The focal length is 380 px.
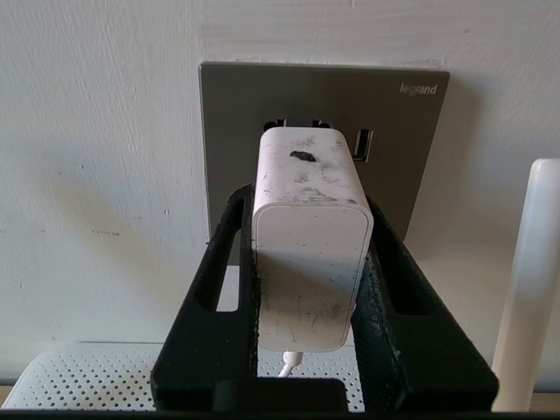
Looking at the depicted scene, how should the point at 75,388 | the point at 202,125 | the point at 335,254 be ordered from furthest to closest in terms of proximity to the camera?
the point at 75,388 → the point at 202,125 → the point at 335,254

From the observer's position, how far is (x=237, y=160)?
0.150 meters

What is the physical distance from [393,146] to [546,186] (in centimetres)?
5.2

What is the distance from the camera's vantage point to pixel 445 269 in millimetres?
195

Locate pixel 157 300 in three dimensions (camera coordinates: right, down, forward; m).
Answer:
(-0.065, 0.047, 0.197)

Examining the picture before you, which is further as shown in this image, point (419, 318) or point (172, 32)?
point (172, 32)

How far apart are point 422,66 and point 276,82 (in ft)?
0.180

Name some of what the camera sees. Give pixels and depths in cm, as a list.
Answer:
- white router (81, 374): 19.3 cm
- adapter (311, 251): 9.7 cm
- dark grey wall socket (395, 135): 14.7 cm

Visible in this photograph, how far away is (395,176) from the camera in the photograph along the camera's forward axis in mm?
156

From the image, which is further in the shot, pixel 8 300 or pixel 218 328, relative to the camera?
pixel 8 300

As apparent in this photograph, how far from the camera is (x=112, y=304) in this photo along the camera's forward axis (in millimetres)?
198

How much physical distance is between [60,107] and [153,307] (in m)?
0.108

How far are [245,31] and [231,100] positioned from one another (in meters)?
0.024

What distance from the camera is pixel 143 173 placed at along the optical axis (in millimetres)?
160

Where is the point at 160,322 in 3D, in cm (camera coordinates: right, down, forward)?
(-6.6, 6.2, 20.5)

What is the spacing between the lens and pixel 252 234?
0.315 feet

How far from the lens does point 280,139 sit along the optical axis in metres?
0.119

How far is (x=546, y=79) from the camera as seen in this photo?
0.485 ft
